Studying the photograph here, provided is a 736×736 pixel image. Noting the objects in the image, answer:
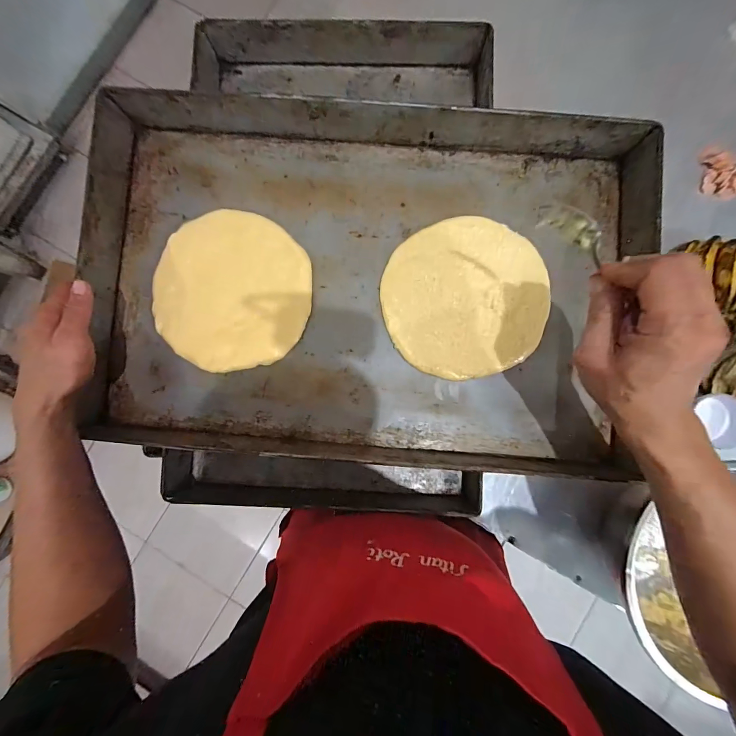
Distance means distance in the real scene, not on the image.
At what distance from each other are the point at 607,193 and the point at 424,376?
0.339 m

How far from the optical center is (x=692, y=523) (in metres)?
0.272

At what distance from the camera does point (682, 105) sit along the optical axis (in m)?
0.589

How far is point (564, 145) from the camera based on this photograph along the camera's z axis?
0.450m

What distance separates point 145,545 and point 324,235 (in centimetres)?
154.2

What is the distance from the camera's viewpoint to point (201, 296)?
45.7 cm

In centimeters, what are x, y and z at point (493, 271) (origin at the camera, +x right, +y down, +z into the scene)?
(15.8, -12.1, 44.4)

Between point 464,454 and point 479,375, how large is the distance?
102 mm

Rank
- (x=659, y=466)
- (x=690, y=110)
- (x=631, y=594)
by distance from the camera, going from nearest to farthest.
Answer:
(x=659, y=466)
(x=631, y=594)
(x=690, y=110)

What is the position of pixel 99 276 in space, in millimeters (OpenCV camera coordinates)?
(-336, -114, 442)

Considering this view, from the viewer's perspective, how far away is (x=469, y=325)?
1.451 ft

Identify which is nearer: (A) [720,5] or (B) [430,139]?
(B) [430,139]

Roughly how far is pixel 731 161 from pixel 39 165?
2.405 metres

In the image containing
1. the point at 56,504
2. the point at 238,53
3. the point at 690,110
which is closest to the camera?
the point at 56,504

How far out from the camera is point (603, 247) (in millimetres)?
462

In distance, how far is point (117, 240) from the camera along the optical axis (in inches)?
18.24

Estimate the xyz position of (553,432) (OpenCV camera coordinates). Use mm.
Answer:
(234, 81, 446)

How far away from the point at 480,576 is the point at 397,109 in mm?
519

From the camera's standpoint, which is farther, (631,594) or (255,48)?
(255,48)

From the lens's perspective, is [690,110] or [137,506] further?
[137,506]

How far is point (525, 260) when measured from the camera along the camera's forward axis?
0.444 meters

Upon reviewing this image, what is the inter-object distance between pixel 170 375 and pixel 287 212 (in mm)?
269

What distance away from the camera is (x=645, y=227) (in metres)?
0.418
